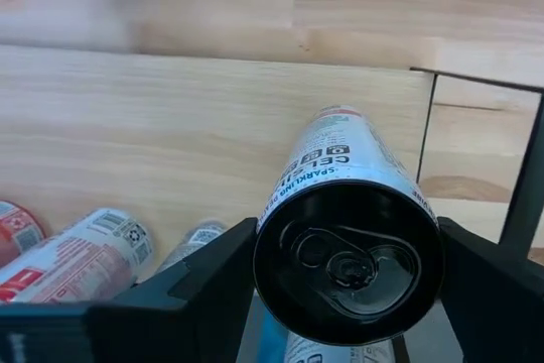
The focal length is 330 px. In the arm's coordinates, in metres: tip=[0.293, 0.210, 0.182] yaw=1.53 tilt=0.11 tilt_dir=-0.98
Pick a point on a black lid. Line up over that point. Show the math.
Black lid: at (346, 264)
Going straight down, the gripper lands at: (348, 237)
Offset right in the picture ≈ -0.001 m
Offset up in the picture ≈ 0.004 m
Picture right, in the arm's axes = (cos(yaw), sin(yaw)) = (cos(1.53), sin(1.53)) = (0.041, 0.999)
Picture up, in the arm's axes = (-sin(yaw), cos(yaw)) = (-0.999, 0.041)
Move = offset right × picture right + offset up × picture up = -0.001 × (0.041, 0.999) + 0.004 × (-0.999, 0.041) = (-0.004, -0.001) m
New position = tip + move = (0.293, 0.210) + (-0.004, -0.001) = (0.289, 0.209) m
Length of the move = √((-0.004)² + (-0.001)²) = 0.004 m
Lined up to begin with (within 0.02 m)? 0.004 < 0.02, so yes
